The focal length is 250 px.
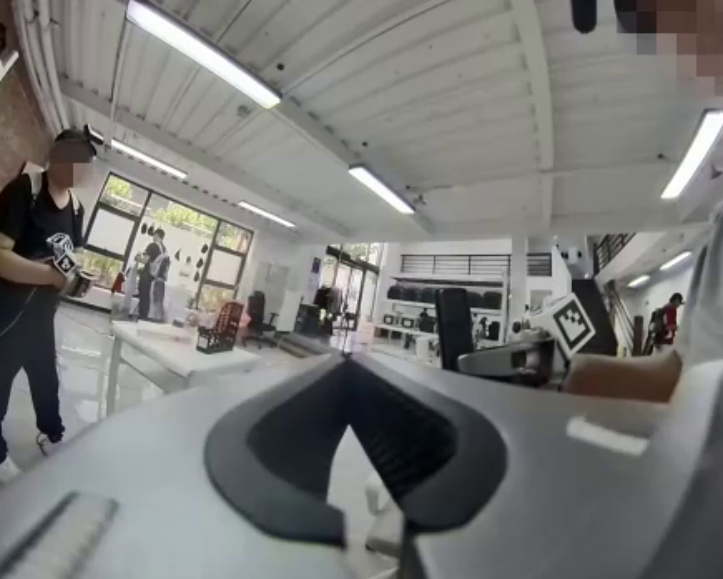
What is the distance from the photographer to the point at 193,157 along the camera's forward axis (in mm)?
2691

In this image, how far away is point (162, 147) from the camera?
2.38 metres

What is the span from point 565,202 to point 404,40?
2956 mm

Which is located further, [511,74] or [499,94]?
[499,94]

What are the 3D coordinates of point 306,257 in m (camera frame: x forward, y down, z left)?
(5.045, -0.650, 1.126)

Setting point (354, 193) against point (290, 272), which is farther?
point (290, 272)

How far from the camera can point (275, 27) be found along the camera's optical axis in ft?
3.44

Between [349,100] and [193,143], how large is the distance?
7.935 feet

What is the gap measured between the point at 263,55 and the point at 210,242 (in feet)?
13.55

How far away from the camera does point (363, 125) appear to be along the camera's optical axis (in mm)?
2051

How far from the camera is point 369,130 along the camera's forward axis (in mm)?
2122

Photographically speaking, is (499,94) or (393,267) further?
(393,267)

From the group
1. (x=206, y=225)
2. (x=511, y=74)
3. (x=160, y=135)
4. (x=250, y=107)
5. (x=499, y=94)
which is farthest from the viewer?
(x=206, y=225)

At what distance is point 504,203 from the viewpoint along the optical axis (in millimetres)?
3134

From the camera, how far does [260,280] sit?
15.326ft

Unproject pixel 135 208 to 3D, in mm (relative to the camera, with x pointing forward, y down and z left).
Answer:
(3538, -1339, 4330)

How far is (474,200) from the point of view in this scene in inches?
125.38

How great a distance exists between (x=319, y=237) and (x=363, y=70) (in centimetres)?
347.9

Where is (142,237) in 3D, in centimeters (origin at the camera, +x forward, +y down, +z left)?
(371.2, -80.9, 418.7)

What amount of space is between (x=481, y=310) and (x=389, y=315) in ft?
4.84

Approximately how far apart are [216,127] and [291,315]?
3663 millimetres

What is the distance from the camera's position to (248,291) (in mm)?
4715

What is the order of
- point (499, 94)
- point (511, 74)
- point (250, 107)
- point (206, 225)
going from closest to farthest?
point (511, 74)
point (499, 94)
point (250, 107)
point (206, 225)
